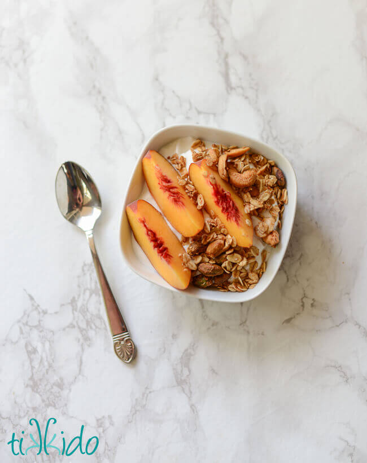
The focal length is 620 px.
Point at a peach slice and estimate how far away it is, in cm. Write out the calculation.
Location: (158, 242)
Edge pixels: (134, 202), (184, 289)
Size in pixels = sqrt((184 - 134)^2 + (289 - 202)^2) = 100 px
True size ≈ 6.8 cm
Depth = focal length * true size / size in pixels = 620 * 6.8 / 100 = 42.2 cm
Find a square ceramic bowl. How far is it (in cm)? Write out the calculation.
Location: (218, 139)
Edge pixels: (173, 126), (249, 300)
Size in pixels = sqrt((249 - 173)^2 + (300 - 126)^2) = 190 px
True size ≈ 12.9 cm
Depth = focal length * true size / size in pixels = 620 * 12.9 / 190 = 42.1 cm
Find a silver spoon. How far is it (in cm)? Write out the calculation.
Location: (86, 217)
Edge pixels: (67, 163), (128, 362)
Size in pixels = sqrt((128 - 67)^2 + (362 - 163)^2) = 208 px
True size ≈ 15.4 cm
Depth = focal length * true size / size in pixels = 620 * 15.4 / 208 = 45.9 cm
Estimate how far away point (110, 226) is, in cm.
46.1
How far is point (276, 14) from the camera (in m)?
0.45
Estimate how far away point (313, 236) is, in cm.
44.6
